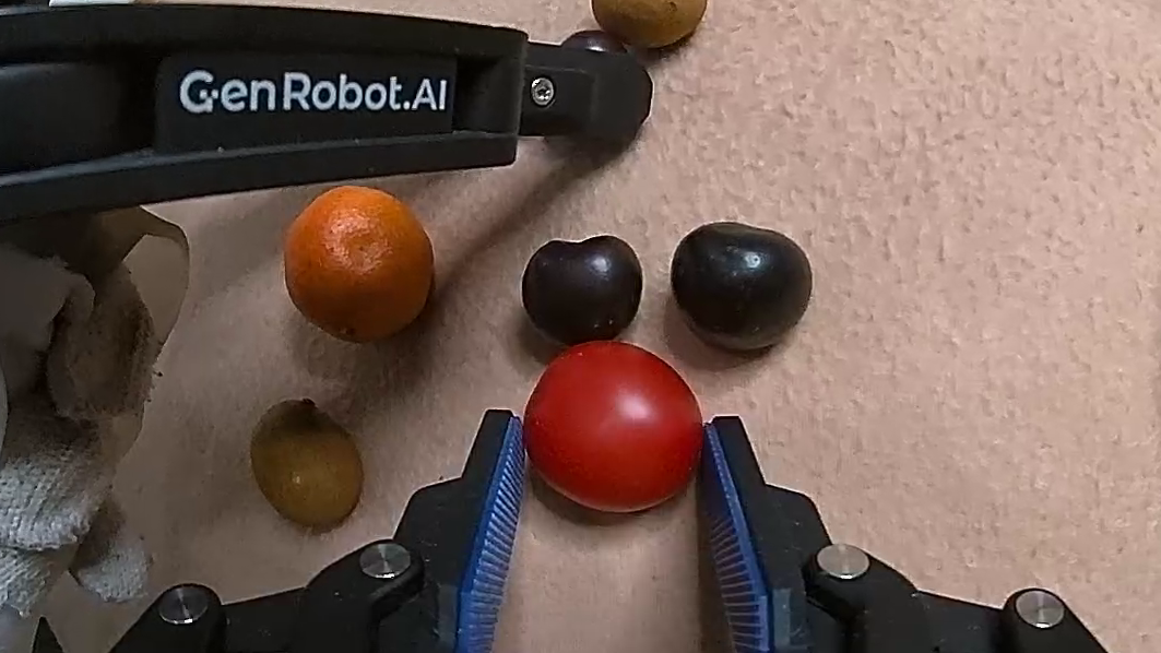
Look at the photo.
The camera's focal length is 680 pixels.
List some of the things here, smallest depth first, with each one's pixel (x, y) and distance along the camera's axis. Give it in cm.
1. dark cherry: [738, 286]; 11.9 cm
2. dark cherry: [590, 289]; 13.1 cm
3. brownish green fruit: [309, 469]; 13.6 cm
4. large orange fruit: [358, 262]; 14.4 cm

